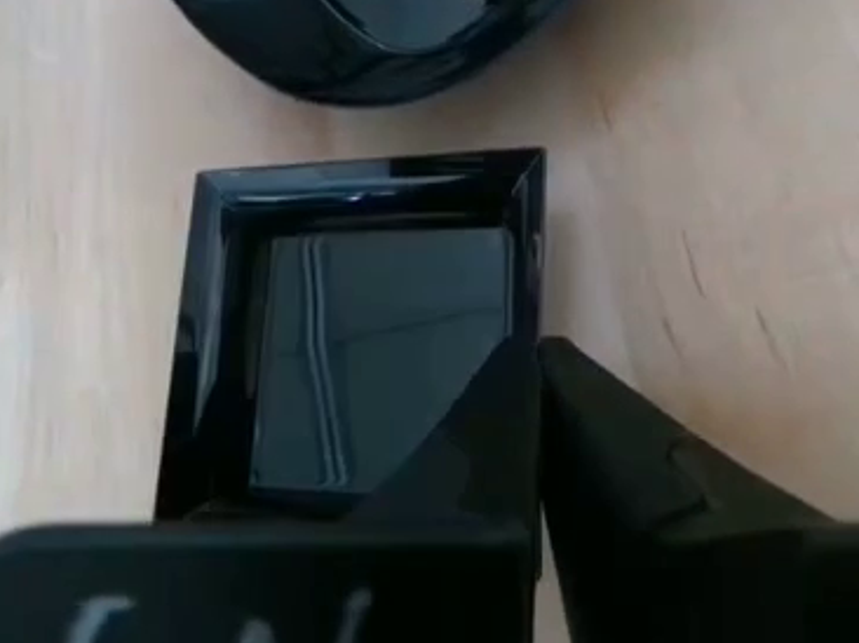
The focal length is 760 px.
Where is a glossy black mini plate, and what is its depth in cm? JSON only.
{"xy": [362, 266], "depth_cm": 12.9}
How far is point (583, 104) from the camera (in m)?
0.135
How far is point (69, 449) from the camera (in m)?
0.145
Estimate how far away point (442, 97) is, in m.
0.143
